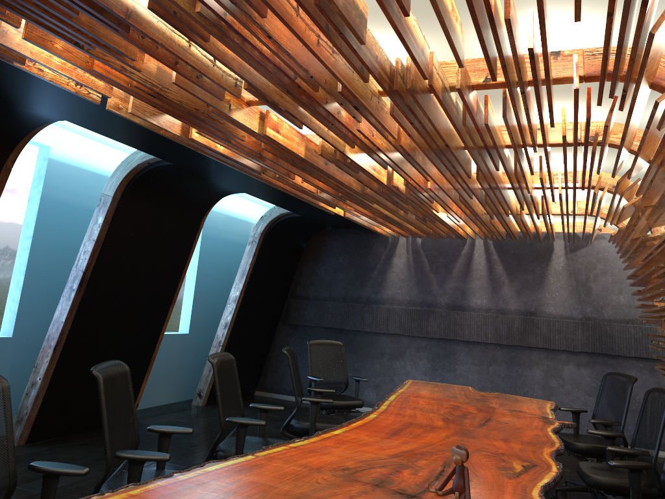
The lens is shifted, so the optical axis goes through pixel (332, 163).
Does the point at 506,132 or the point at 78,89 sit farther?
the point at 506,132

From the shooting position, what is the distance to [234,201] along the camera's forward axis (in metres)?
10.8

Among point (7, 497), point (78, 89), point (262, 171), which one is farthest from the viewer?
point (262, 171)

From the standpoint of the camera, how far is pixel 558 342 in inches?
342

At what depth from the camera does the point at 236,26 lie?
2.74 meters

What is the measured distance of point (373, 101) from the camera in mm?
3757

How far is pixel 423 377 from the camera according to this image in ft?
30.5

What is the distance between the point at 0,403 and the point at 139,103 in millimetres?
2162

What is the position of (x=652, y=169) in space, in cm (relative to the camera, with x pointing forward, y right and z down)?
(394, 221, 4)

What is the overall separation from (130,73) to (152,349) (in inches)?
202

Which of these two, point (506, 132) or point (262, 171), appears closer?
point (506, 132)

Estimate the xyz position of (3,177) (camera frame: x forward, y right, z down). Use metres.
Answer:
(5.10, -2.94, 0.12)

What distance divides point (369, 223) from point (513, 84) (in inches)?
216

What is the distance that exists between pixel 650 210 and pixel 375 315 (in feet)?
19.3

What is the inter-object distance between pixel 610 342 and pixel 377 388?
3713 mm

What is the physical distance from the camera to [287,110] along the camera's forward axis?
12.5 ft

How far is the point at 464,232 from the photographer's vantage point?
30.3 feet

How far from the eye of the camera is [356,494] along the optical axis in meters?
2.68

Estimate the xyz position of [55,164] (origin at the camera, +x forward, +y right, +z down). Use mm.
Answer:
(7015, -3412, 8)

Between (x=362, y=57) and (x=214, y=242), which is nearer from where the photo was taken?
(x=362, y=57)

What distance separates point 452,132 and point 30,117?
3527 millimetres

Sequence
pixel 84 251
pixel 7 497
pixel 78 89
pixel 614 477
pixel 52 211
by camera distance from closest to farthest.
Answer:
pixel 7 497 < pixel 78 89 < pixel 614 477 < pixel 84 251 < pixel 52 211

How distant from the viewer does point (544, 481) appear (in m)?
3.15
